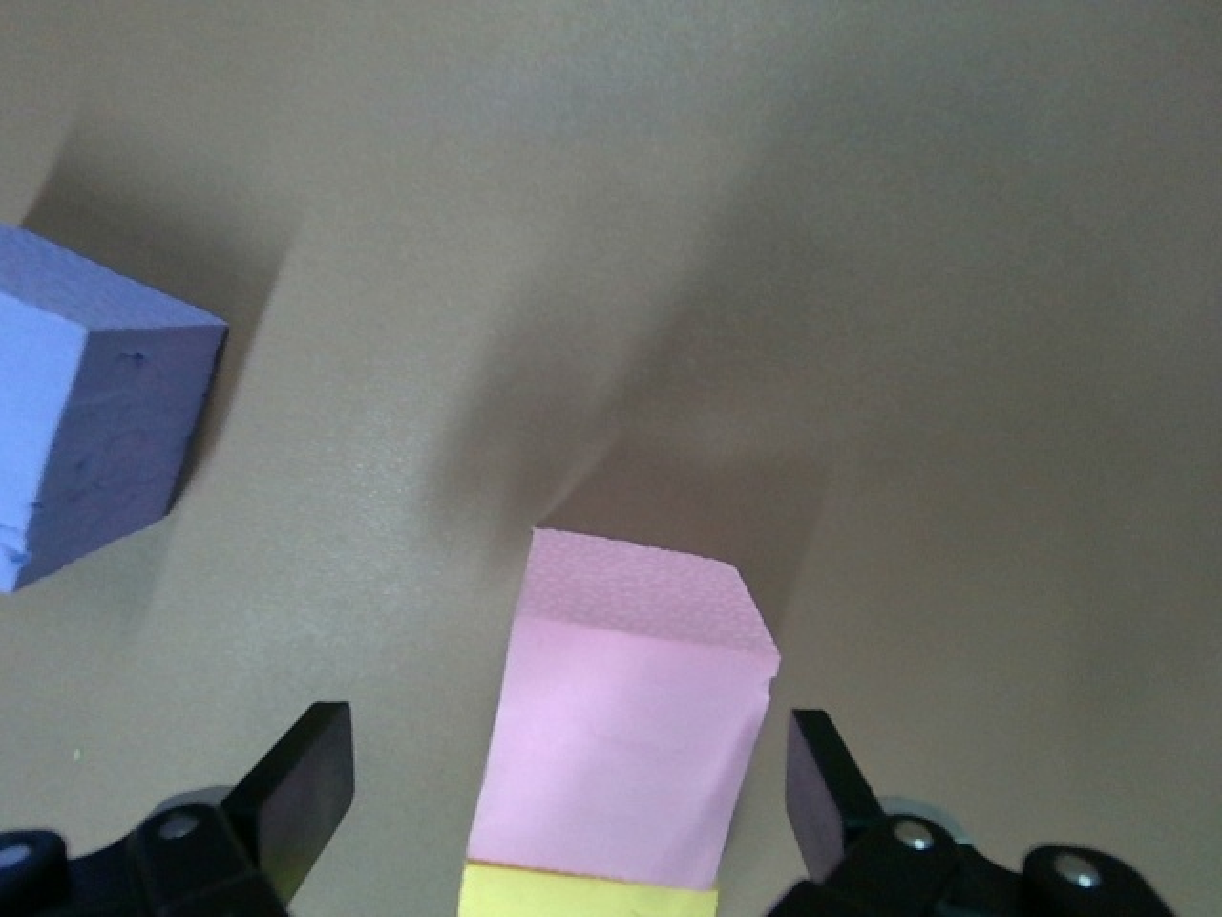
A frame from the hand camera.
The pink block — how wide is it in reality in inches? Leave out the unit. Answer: 2.3
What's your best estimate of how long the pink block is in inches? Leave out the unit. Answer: 3.3
